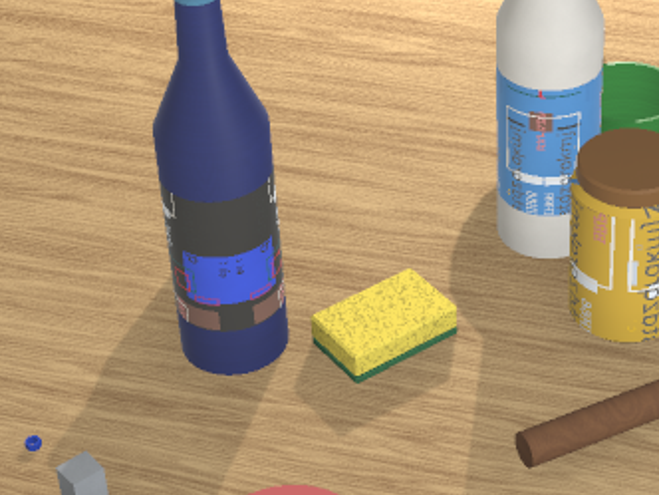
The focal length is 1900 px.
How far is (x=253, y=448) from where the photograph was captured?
127.1 centimetres

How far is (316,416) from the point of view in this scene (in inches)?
50.83

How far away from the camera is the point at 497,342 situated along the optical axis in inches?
52.68

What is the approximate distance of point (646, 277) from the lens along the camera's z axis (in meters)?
1.28

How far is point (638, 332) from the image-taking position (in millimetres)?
1316

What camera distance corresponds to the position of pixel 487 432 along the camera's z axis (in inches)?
49.95

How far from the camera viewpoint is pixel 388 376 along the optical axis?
4.323ft

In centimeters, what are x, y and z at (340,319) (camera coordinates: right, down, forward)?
(0.8, 5.0, 132.9)

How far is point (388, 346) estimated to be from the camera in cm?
131.1

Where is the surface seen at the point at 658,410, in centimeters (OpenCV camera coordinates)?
(21.7, 10.8, 125.1)

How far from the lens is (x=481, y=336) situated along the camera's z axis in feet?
4.41

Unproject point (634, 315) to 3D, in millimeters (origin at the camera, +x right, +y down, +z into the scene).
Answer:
(210, 47, 1306)

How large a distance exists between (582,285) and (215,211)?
0.27 meters
